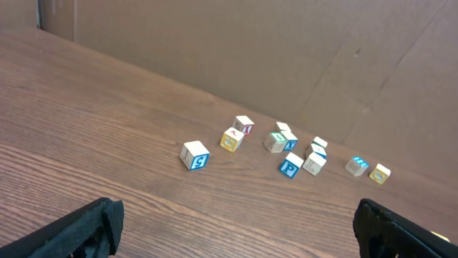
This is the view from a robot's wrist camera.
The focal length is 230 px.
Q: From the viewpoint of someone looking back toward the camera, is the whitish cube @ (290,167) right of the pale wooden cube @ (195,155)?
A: no
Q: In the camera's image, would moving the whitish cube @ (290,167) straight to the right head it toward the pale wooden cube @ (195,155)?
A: no
